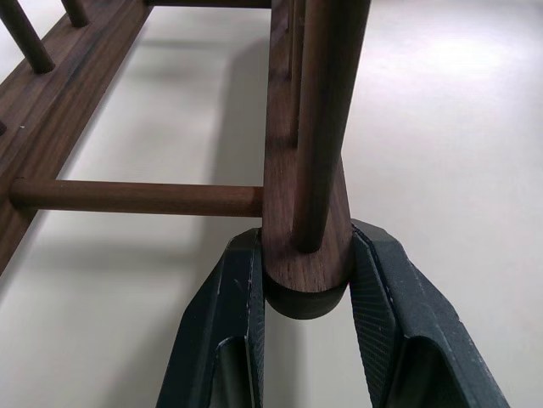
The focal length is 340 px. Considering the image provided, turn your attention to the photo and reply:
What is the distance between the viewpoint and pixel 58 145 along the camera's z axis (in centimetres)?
14.0

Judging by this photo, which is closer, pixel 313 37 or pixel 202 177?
pixel 313 37

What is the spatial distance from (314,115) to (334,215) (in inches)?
1.51

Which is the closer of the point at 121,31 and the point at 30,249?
the point at 30,249

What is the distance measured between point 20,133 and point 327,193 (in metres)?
0.118

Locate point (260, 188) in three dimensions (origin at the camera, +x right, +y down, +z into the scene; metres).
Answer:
(-0.004, -0.006, 0.110)

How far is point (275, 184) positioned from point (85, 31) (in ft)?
0.484

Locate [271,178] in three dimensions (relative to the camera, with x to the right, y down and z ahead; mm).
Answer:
(0, -8, 99)

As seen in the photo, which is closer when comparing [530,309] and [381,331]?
[381,331]

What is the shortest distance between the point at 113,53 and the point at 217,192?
0.121 m

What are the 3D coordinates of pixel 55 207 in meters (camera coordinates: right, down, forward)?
(-0.075, 0.001, 0.114)

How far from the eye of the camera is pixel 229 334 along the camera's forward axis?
0.062 metres

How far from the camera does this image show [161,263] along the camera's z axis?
12.6cm

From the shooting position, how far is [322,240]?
3.32 inches

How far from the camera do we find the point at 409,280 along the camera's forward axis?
0.225 ft

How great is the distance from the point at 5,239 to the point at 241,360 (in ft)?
0.331

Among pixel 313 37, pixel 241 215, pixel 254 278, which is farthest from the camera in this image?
pixel 241 215

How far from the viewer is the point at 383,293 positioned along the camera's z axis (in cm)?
6.6

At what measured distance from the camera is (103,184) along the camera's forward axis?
0.111 metres

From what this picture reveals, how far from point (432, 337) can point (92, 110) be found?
16.9 cm

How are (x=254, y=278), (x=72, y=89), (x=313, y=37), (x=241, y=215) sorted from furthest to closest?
1. (x=72, y=89)
2. (x=241, y=215)
3. (x=254, y=278)
4. (x=313, y=37)

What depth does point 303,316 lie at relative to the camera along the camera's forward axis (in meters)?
0.089

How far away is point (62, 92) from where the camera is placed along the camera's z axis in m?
0.144
